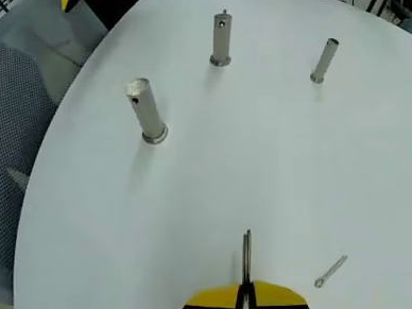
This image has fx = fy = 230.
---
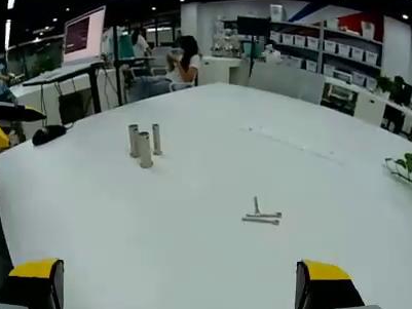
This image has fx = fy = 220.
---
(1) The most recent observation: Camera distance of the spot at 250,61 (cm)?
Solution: 390.1 cm
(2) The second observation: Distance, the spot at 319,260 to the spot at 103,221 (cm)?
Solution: 28.7 cm
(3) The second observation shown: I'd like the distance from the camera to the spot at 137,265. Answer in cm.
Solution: 20.7 cm
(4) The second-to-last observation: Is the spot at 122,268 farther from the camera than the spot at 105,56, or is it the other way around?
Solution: The spot at 105,56
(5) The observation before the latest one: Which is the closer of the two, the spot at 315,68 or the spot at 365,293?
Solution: The spot at 365,293
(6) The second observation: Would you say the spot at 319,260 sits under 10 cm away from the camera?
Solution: No
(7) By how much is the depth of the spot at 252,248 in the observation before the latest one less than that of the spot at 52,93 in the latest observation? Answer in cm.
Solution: 143.7 cm
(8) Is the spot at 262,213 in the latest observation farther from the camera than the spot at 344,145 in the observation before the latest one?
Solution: Yes
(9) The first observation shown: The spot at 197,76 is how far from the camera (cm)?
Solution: 25.5 cm
